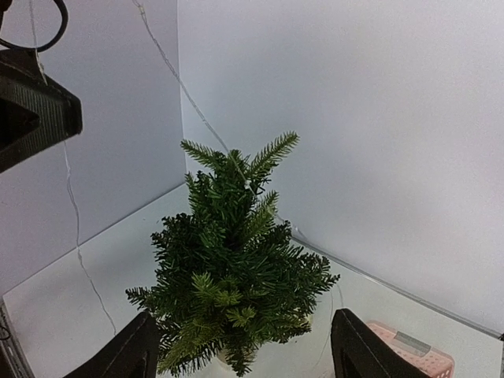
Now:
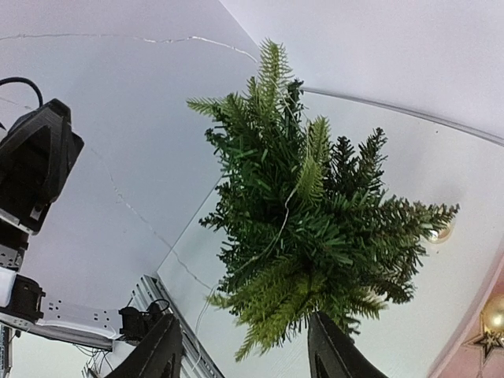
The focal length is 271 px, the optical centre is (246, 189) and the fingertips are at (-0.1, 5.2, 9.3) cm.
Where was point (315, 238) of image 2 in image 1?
[249, 270]
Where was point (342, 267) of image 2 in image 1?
[267, 294]
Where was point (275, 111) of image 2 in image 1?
[254, 174]
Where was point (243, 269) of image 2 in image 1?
[176, 288]
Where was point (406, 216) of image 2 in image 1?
[314, 267]
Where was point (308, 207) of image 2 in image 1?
[248, 250]
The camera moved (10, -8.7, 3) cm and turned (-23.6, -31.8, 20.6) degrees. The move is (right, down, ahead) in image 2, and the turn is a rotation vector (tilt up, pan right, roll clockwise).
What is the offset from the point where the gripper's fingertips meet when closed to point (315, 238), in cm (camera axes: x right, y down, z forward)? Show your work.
Match in image 1: (249, 270)
Lens distortion: small
Without the rotation = (249, 270) rotated by (23.6, 31.8, -20.6) degrees = (427, 121)
Shift in y = 121 - 238 = -117 px
Pixels from centre = 121 - 189 = -68 px
Depth = (focal length * move down - pixels from centre * move ahead) / shift = (271 * (-8.7) - (-68) * 3) / (-117) = (-2357.7 - (-204)) / (-117) = -2153.7 / (-117) = 18.4 cm
Right of the camera ≈ 4.9 cm
Down from the camera ≈ 3.4 cm
Offset = (right, down, depth) - fingertips = (4.9, 3.4, 18.4) - (-0.1, 5.2, 9.3) = (5.0, -1.8, 9.1) cm
Between the fingers? no
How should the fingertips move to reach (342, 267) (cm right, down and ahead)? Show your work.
Match in image 1: (267, 294)
Lens distortion: small
Without the rotation = (267, 294) rotated by (23.6, 31.8, -20.6) degrees = (460, 140)
Shift in y = 140 - 267 = -127 px
Pixels from centre = 140 - 189 = -49 px
Depth = (focal length * move down - pixels from centre * move ahead) / shift = (271 * (-8.7) - (-49) * 3) / (-127) = (-2357.7 - (-147)) / (-127) = -2210.7 / (-127) = 17.4 cm
Right of the camera ≈ 6.7 cm
Down from the camera ≈ 5.4 cm
Offset = (right, down, depth) - fingertips = (6.7, 5.4, 17.4) - (-0.1, 5.2, 9.3) = (6.8, 0.2, 8.1) cm
Between the fingers? no
